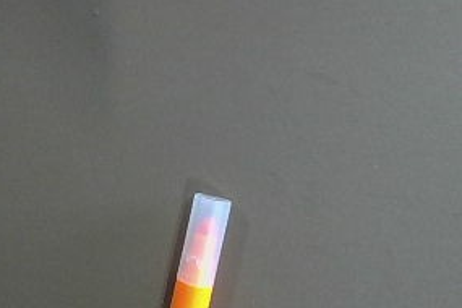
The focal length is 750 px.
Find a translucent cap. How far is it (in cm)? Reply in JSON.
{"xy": [209, 211], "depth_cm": 30.8}
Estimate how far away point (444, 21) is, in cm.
31.9
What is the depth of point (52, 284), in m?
0.311
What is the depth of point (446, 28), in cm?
31.9
